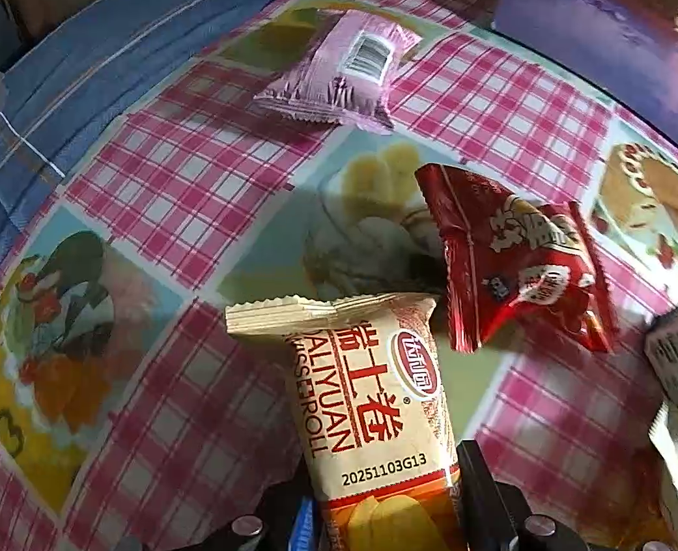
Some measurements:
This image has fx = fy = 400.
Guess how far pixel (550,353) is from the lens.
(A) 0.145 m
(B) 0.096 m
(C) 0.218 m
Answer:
(A) 0.145 m
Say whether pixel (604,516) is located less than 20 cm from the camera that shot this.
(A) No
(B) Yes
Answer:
(B) Yes
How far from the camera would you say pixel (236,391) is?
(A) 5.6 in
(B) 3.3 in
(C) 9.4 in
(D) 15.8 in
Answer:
(A) 5.6 in
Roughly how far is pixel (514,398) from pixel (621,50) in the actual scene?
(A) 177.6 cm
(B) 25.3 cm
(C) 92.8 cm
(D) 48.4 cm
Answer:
(B) 25.3 cm
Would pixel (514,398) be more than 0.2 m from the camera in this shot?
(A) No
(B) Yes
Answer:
(A) No
